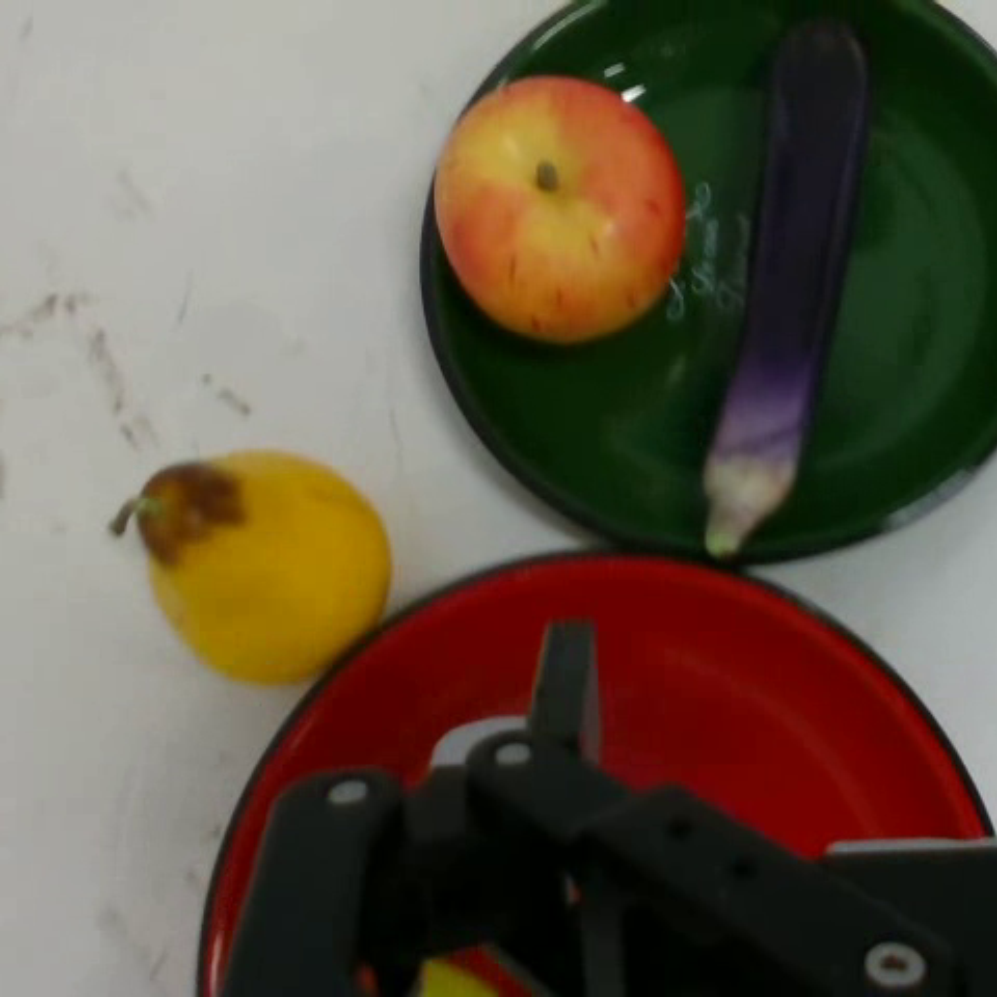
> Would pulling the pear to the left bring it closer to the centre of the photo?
No.
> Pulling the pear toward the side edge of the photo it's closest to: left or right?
Left.
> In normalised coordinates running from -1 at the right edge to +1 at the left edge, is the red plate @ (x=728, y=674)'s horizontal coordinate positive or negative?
Negative.
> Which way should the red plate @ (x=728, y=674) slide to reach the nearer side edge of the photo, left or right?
Right.
